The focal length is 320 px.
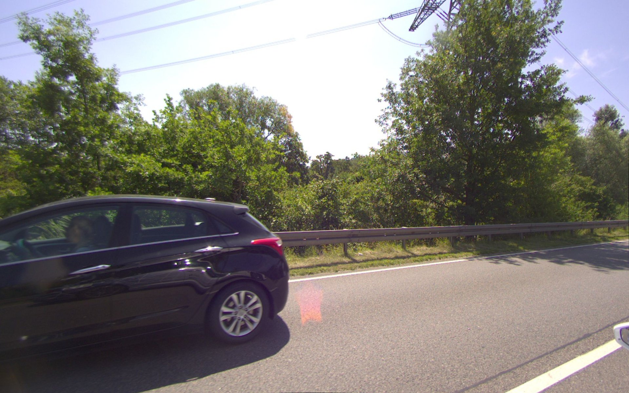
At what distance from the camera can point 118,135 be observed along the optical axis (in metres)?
12.1

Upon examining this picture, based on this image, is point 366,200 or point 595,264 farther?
point 366,200

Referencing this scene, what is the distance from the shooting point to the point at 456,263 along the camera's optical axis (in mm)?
7611

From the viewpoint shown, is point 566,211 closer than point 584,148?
Yes

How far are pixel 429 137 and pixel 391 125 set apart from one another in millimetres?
1798

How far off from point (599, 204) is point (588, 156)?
21103 mm

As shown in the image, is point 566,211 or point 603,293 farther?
point 566,211

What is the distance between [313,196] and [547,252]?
707 cm

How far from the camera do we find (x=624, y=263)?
7.89 m

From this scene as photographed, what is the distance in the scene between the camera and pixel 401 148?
16.0 meters

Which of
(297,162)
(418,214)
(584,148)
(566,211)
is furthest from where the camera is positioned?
(584,148)

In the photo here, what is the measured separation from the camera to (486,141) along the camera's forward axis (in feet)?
41.9

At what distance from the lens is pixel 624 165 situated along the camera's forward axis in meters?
33.8

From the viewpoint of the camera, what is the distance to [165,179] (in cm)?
1053

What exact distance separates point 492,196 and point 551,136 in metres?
3.44

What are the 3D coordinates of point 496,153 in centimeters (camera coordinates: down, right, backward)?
(-202, 832, -1492)

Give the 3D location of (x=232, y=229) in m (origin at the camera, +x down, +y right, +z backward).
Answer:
(0.32, -0.92, -3.50)

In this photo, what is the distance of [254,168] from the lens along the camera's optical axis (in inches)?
424

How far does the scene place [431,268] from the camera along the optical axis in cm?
686

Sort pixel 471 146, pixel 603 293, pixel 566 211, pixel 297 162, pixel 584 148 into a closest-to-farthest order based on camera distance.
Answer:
pixel 603 293 → pixel 471 146 → pixel 566 211 → pixel 297 162 → pixel 584 148

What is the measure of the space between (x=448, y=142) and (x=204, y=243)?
41.2 feet

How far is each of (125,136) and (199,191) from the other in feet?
10.8

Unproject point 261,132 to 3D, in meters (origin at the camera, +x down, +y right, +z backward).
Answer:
(-2.01, -1.73, -10.18)
